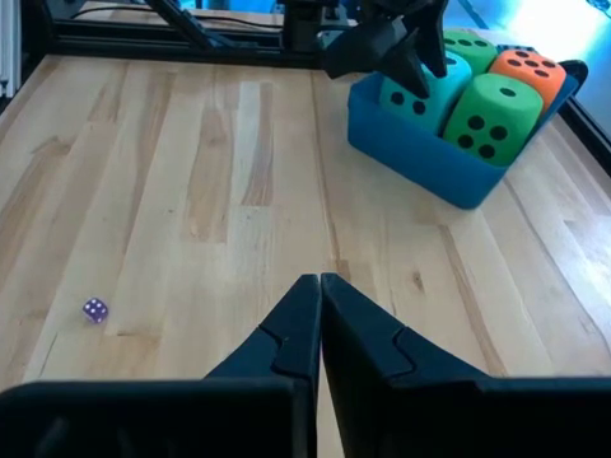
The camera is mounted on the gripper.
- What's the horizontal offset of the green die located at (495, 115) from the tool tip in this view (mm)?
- Right by 203 mm.
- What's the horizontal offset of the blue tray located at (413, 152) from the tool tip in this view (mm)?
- Right by 119 mm.
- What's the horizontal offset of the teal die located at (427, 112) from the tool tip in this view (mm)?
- Right by 145 mm.
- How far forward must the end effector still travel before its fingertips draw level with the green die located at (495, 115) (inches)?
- Around 14 in.
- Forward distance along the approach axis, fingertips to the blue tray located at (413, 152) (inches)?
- Around 13 in.
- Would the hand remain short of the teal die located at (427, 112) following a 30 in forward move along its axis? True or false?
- False.
